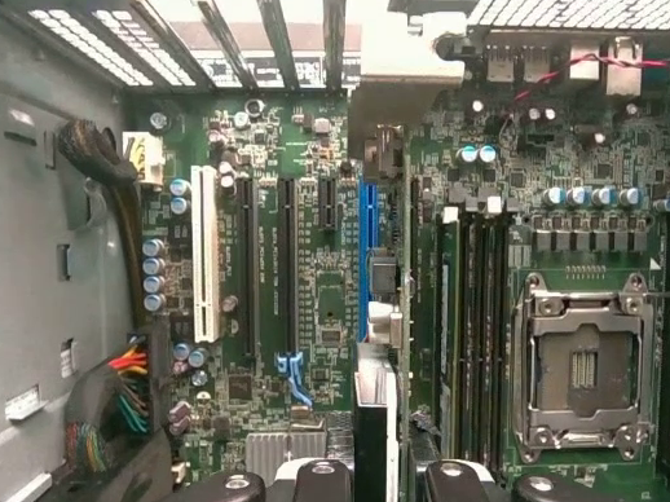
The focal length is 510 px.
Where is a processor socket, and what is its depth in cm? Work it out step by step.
Location: (581, 356)
Edge pixels: (582, 447), (583, 292)
Size in pixels = √((583 − 582)² + (447 − 292)²) = 155 px
Physical size ≈ 8.4 cm
Distance from the camera = focal length × physical size / size in pixels = 510 × 8.4 / 155 = 27.6 cm
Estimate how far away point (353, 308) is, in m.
0.265
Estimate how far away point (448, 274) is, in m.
0.246
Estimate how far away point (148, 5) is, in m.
0.159
